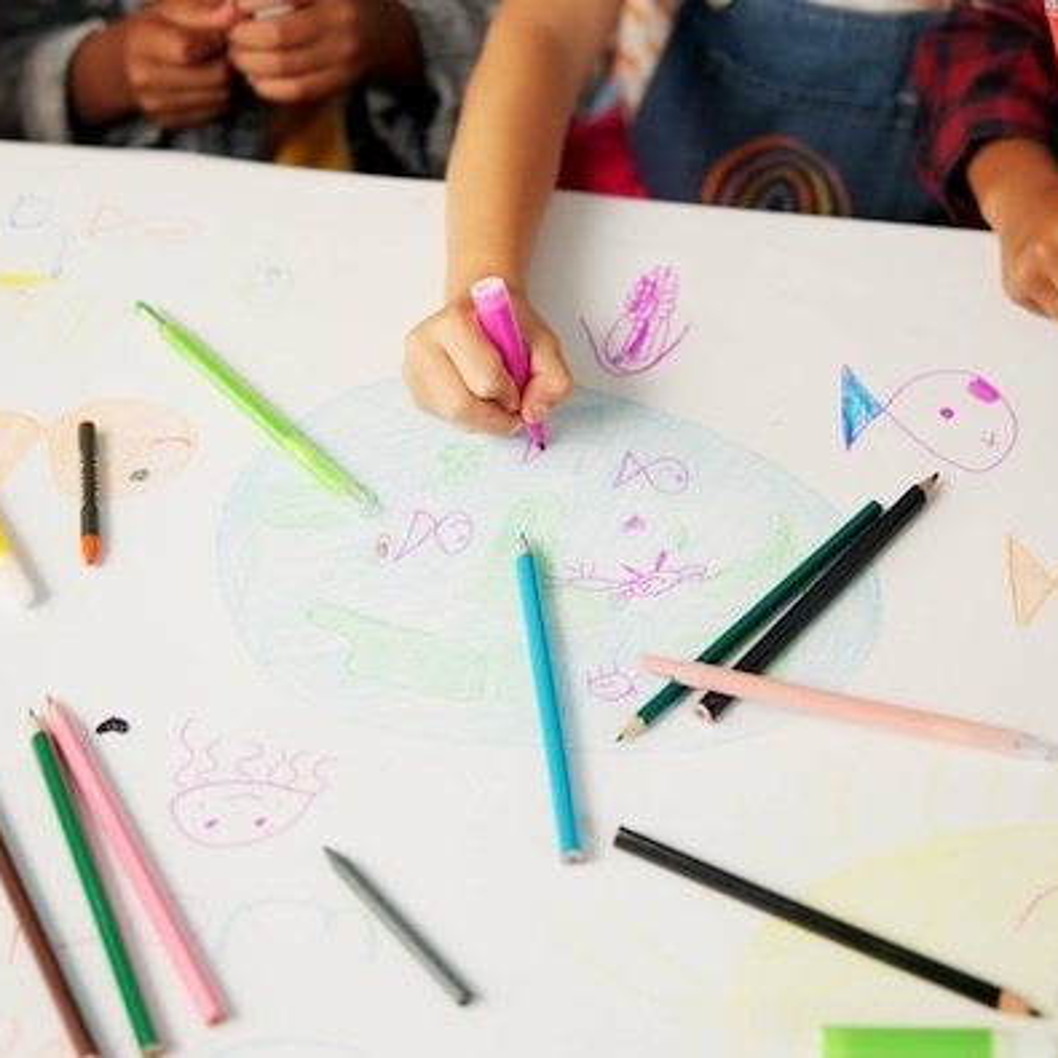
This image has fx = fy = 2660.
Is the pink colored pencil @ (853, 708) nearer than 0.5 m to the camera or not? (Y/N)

N

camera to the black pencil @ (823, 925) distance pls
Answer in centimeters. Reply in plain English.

The distance between the lens and the black pencil @ (823, 925) is 100.7 cm.

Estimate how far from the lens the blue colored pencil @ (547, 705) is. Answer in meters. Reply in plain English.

The distance from the camera to the blue colored pencil @ (547, 705) is 1.067 m.

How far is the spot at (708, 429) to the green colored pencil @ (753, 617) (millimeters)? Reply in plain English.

The real-world distance between the spot at (708, 429) and the green colored pencil @ (753, 617) is approximately 111 mm.

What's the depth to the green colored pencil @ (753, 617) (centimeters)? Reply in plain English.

The distance from the camera to the green colored pencil @ (753, 617) is 110.3 cm.

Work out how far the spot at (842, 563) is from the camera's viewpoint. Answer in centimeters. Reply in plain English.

From where the picture was taken, the spot at (842, 563) is about 111.6 cm away.

